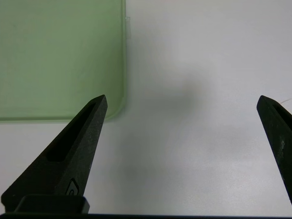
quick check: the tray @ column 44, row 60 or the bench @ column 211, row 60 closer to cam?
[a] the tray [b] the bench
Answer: [b] the bench
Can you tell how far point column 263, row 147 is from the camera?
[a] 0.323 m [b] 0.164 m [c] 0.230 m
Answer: [c] 0.230 m
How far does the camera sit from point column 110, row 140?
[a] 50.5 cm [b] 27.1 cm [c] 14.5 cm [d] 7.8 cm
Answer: [b] 27.1 cm
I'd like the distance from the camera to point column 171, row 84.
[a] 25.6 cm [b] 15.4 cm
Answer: [a] 25.6 cm
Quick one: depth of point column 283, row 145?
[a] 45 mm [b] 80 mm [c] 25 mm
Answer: [b] 80 mm
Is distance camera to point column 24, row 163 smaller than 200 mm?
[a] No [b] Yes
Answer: [a] No
